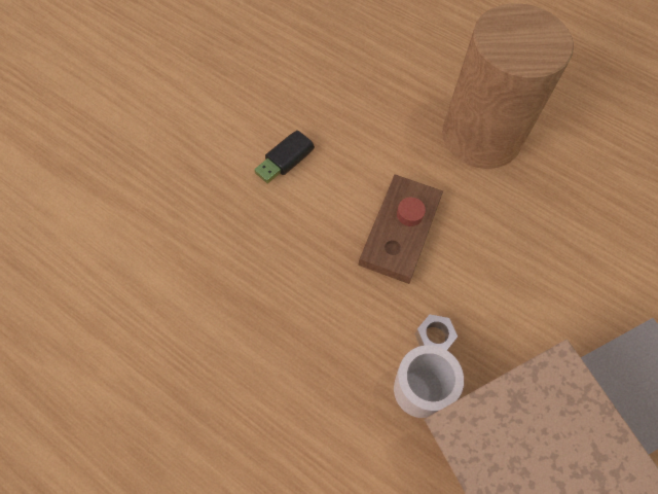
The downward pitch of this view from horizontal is 64 deg.
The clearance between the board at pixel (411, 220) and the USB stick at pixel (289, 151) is 5.5 cm.
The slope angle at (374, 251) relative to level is 0 deg.
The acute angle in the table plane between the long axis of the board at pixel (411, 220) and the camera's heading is 19 deg.
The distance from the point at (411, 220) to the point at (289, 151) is 9.1 cm.
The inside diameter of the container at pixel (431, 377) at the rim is 2.4 cm.
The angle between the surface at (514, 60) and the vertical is 90 deg.
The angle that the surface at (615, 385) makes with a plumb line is 90 deg.
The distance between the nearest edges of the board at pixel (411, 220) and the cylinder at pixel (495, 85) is 3.2 cm.
